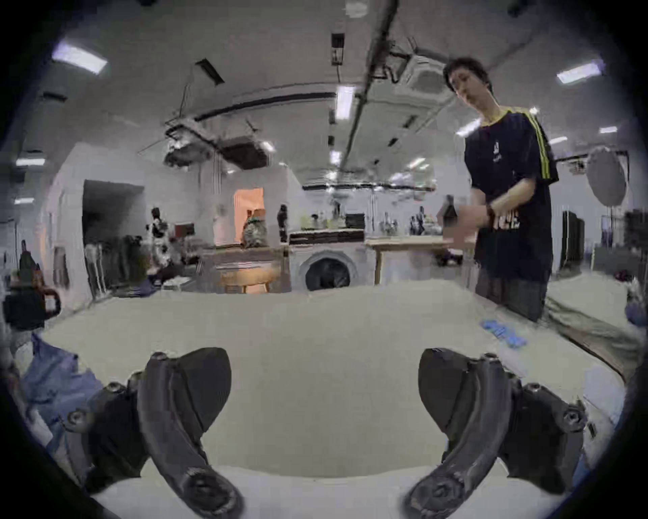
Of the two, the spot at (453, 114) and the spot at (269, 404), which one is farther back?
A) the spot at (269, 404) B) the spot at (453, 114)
B
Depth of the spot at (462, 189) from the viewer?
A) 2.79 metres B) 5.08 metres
B
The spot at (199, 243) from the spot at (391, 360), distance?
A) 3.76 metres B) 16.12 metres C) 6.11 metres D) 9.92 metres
C
